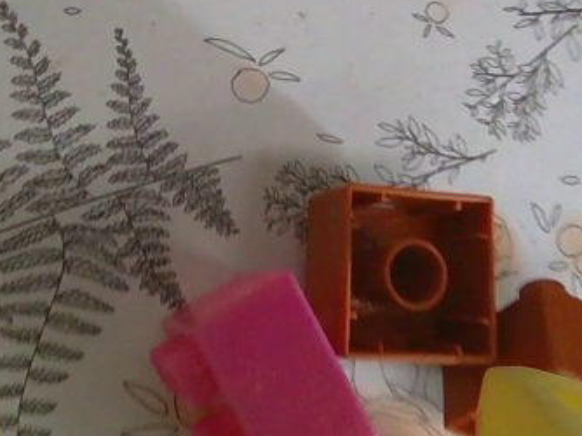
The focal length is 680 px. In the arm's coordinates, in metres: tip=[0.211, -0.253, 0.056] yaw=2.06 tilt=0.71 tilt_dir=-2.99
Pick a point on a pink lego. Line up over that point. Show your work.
Pink lego: pixel (263, 384)
Spot straight below the gripper: (214, 398)
Offset right in the picture ~ 0.008 m
Offset up in the picture ~ 0.002 m
Picture right, in the arm's axes = (cos(yaw), sin(yaw)) = (cos(2.06), sin(2.06)) = (-0.470, 0.883)
Picture up, in the arm's axes = (-sin(yaw), cos(yaw)) = (-0.883, -0.470)
Move = offset right * picture right + offset up * picture up = 0.008 * (-0.470, 0.883) + 0.002 * (-0.883, -0.470) = (-0.006, 0.006) m
New position = tip + move = (0.211, -0.253) + (-0.006, 0.006) = (0.205, -0.247) m
Length of the move = sqrt((-0.006)**2 + 0.006**2) = 0.008 m
Lined up before moving (within 0.02 m)? 0.008 < 0.02, so yes
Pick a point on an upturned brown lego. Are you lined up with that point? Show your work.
Upturned brown lego: pixel (403, 272)
Spot straight below the gripper: (214, 398)
Offset right in the picture ~ 0.044 m
Offset up in the picture ~ 0.019 m
Picture right, in the arm's axes = (cos(yaw), sin(yaw)) = (cos(2.06), sin(2.06)) = (-0.470, 0.883)
Picture up, in the arm's axes = (-sin(yaw), cos(yaw)) = (-0.883, -0.470)
Move = offset right * picture right + offset up * picture up = 0.044 * (-0.470, 0.883) + 0.019 * (-0.883, -0.470) = (-0.037, 0.030) m
New position = tip + move = (0.211, -0.253) + (-0.037, 0.030) = (0.174, -0.223) m
Length of the move = sqrt((-0.037)**2 + 0.030**2) = 0.048 m
Lined up (within 0.02 m)? 0.048 >= 0.02, so no
